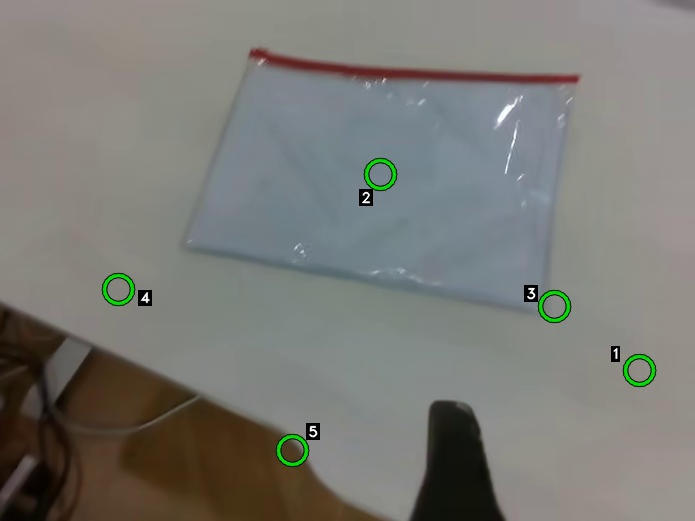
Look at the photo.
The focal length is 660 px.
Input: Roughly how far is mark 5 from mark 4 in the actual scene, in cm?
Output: ~21.2 centimeters.
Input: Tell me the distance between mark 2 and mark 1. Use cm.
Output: ~27.0 centimeters.
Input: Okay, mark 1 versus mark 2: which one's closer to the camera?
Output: Mark 1.
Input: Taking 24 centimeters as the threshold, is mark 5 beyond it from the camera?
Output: Yes.
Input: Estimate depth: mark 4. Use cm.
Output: ~56.8 centimeters.
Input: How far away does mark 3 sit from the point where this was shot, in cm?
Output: ~53.8 centimeters.
